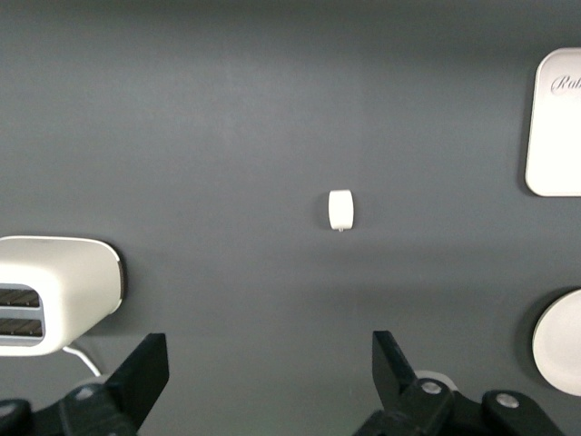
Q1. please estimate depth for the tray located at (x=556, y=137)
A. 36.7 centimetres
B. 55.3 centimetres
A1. B.

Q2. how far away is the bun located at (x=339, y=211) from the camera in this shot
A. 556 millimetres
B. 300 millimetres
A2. A.

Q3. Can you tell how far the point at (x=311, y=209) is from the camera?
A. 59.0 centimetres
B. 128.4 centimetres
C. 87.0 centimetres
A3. A.

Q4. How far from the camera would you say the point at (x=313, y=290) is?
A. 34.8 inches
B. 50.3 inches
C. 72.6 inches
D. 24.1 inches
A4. D.

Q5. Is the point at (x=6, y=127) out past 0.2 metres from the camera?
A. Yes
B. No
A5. A.

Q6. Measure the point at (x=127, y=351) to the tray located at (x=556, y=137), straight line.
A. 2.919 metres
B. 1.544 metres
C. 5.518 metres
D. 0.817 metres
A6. D.

